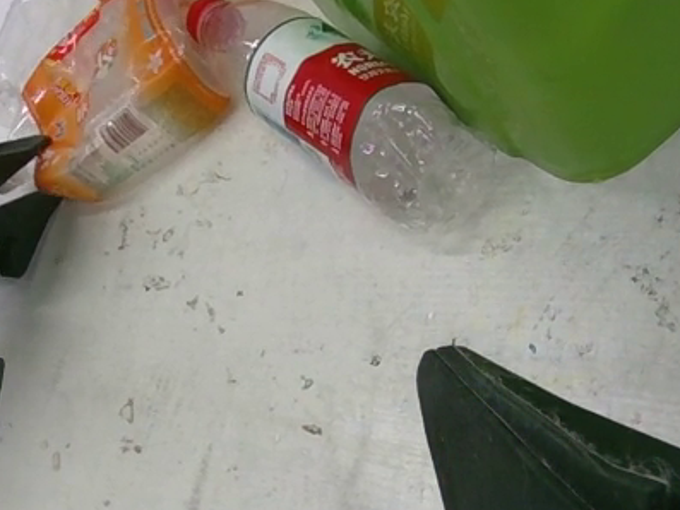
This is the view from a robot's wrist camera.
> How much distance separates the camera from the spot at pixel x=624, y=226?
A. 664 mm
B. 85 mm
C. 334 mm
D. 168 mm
C
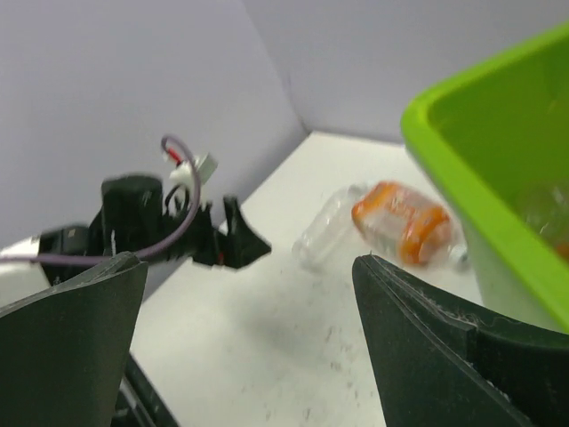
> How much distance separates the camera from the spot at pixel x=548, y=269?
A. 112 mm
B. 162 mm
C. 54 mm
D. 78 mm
B
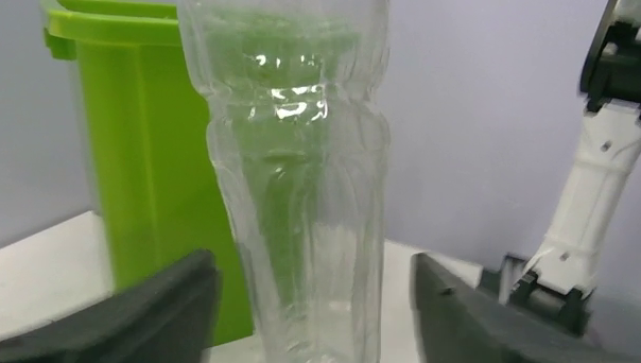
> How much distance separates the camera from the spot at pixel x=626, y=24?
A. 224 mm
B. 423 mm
B
